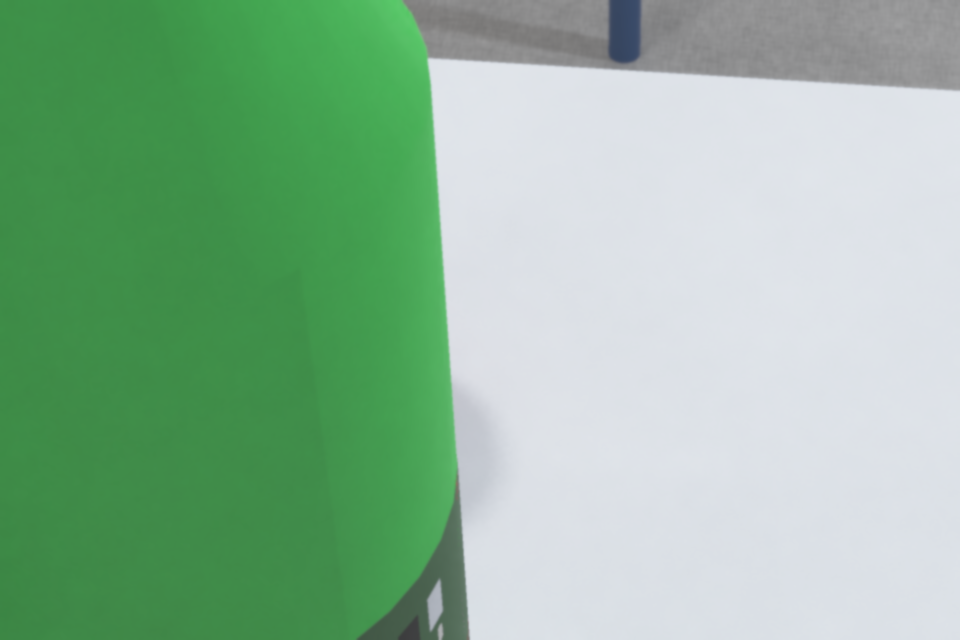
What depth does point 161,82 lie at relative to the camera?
25.8 cm

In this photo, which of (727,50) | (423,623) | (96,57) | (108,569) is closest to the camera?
(96,57)

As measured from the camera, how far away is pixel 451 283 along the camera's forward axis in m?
0.60

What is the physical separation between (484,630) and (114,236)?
0.27m

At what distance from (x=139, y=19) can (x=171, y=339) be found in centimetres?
3.9

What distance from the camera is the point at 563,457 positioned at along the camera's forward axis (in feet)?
1.82

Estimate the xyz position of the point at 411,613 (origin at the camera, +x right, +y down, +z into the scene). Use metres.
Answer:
(-0.010, 0.045, 0.337)

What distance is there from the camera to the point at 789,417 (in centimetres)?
56.0

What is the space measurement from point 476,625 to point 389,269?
0.801 feet

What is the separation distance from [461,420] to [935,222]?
147 mm

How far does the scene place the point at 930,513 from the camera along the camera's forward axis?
53.7 cm

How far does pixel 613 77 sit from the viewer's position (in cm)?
65.6

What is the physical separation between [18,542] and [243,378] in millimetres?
43

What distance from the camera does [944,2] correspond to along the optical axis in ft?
6.39

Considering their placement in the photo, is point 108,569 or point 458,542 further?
point 458,542

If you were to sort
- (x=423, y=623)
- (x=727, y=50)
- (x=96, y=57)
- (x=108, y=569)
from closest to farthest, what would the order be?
(x=96, y=57) → (x=108, y=569) → (x=423, y=623) → (x=727, y=50)

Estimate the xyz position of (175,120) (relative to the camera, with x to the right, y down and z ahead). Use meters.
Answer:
(-0.036, -0.023, 0.259)

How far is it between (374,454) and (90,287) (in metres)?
0.06

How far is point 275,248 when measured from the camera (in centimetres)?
26.9

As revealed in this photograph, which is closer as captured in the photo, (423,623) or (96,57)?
(96,57)

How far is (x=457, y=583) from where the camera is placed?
35.7 centimetres

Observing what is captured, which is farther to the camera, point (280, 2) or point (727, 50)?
point (727, 50)

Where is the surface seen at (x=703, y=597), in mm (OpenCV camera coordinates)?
(53, 65, 522)
